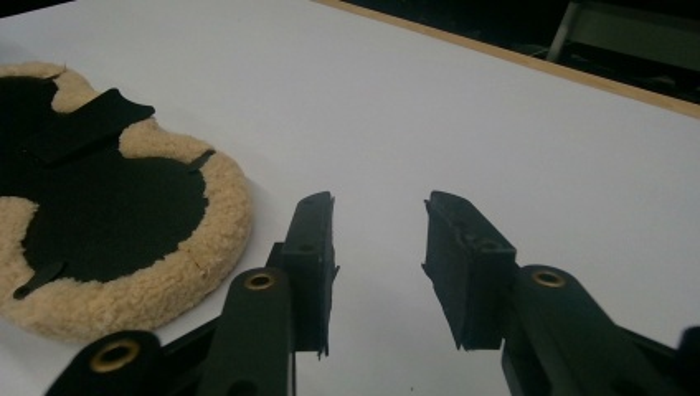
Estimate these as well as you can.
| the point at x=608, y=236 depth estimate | 23.5 centimeters |
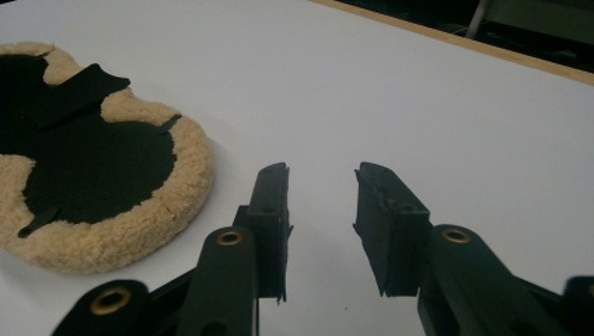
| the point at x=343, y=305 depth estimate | 17.2 centimeters |
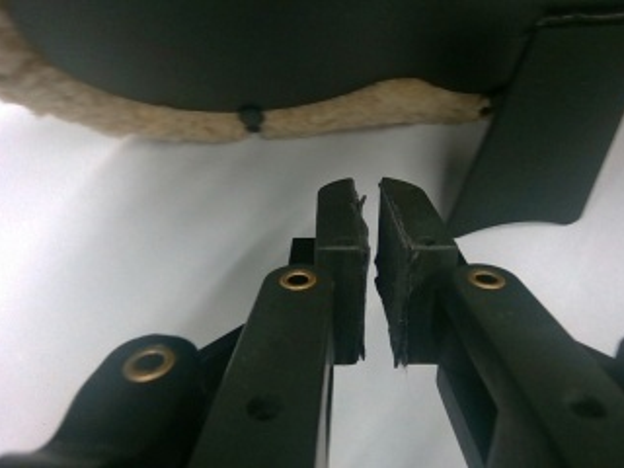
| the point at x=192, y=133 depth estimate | 16.9 centimeters |
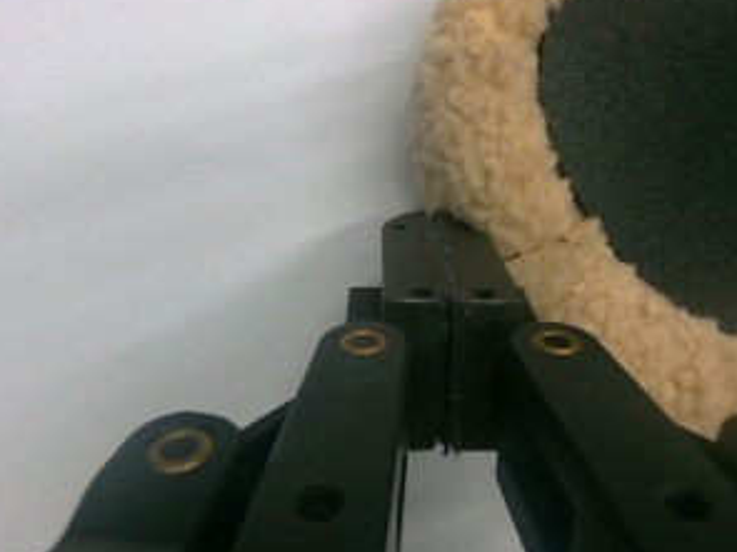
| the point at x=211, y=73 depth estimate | 14.0 centimeters |
